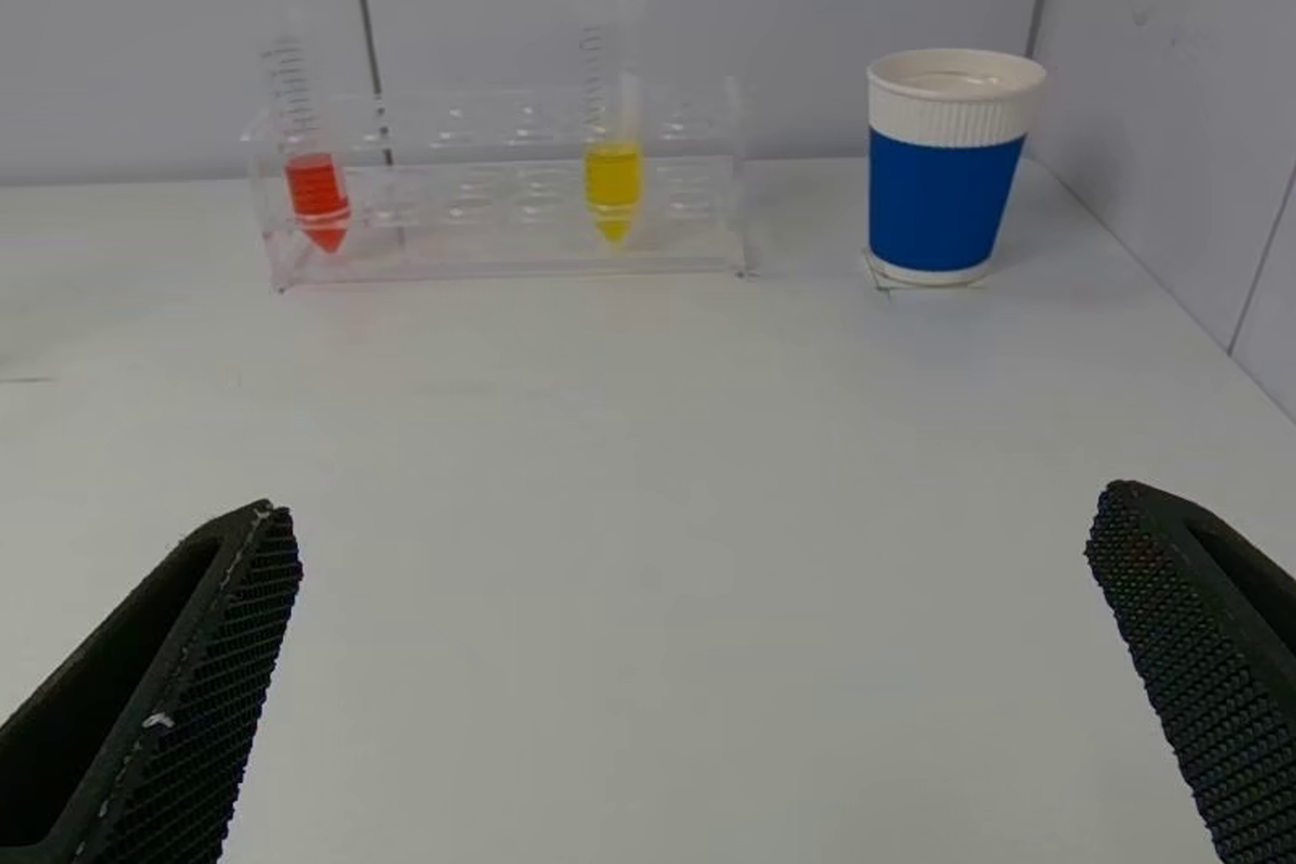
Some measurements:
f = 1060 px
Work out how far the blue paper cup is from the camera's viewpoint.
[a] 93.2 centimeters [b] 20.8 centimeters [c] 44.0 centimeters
[c] 44.0 centimeters
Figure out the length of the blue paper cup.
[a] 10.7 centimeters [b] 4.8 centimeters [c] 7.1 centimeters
[a] 10.7 centimeters
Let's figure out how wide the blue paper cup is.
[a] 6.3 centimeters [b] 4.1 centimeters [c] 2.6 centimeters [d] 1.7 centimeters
[a] 6.3 centimeters
